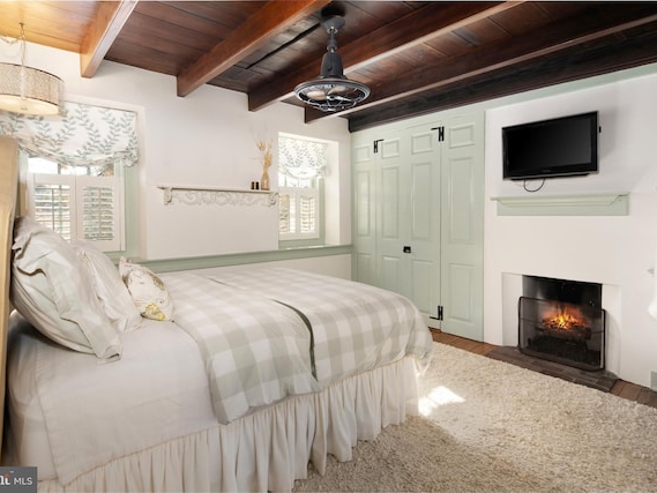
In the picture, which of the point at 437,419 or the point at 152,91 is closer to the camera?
the point at 437,419

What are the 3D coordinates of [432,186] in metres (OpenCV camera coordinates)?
(1.13, -0.65, 3.97)

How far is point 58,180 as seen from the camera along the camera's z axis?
293 cm

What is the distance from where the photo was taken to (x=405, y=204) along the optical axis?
423 centimetres

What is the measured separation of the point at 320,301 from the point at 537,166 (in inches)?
92.3

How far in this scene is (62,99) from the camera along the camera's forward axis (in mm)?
2833

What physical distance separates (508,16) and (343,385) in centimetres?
259

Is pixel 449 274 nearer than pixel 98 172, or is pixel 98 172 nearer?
pixel 98 172

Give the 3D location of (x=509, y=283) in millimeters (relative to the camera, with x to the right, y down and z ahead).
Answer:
(1732, 353, 3504)

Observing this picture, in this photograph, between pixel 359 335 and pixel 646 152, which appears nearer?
pixel 359 335

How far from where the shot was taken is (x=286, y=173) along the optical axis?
14.4 feet

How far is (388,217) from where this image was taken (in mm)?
4429

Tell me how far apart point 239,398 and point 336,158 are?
372cm

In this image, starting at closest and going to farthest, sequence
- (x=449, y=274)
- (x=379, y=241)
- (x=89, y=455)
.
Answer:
1. (x=89, y=455)
2. (x=449, y=274)
3. (x=379, y=241)

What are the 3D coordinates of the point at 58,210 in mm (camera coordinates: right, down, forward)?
(-2178, -289, 2941)

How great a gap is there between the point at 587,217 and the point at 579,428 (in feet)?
5.41

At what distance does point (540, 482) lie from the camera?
170 centimetres

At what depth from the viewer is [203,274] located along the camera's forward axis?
345 cm

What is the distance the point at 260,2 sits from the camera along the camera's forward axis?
2283 millimetres

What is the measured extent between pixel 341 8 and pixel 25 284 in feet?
7.52

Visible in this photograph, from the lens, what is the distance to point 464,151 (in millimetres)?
3692

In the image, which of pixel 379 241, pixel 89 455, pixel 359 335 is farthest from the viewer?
pixel 379 241

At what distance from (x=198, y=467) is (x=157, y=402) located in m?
0.35
